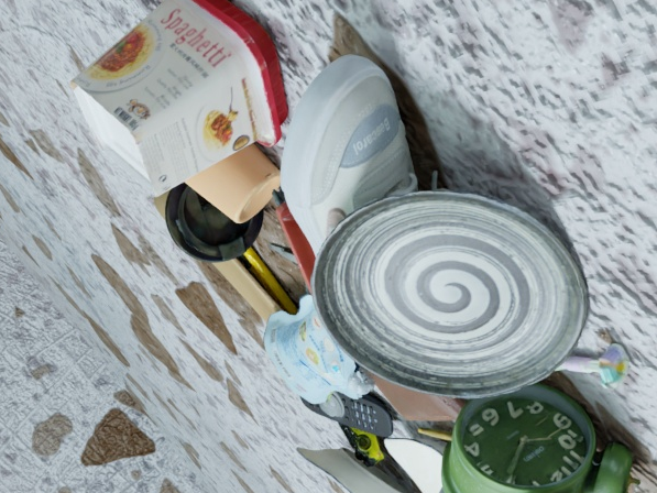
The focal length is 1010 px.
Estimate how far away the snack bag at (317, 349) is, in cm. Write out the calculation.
Opposite edges: (302, 296), (368, 393)
Actual span across the line of sight ≈ 11.5 cm
Span in pixels = √((368 - 302)² + (393 - 296)²) = 117 px
Depth = focal length × actual span / span in pixels = 1010 × 11.5 / 117 = 99.3 cm
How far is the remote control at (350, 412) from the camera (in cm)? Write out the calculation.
Opposite edges: (302, 401), (395, 430)
Actual span across the line of sight ≈ 10.8 cm
Span in pixels = √((395 - 302)² + (430 - 401)²) = 97 px
Depth = focal length × actual span / span in pixels = 1010 × 10.8 / 97 = 112.5 cm
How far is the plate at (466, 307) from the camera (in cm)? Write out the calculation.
Opposite edges: (311, 293), (589, 293)
Actual span across the line of sight ≈ 18.0 cm
Span in pixels = 589 - 311 = 278 px
Depth = focal length × actual span / span in pixels = 1010 × 18.0 / 278 = 65.4 cm
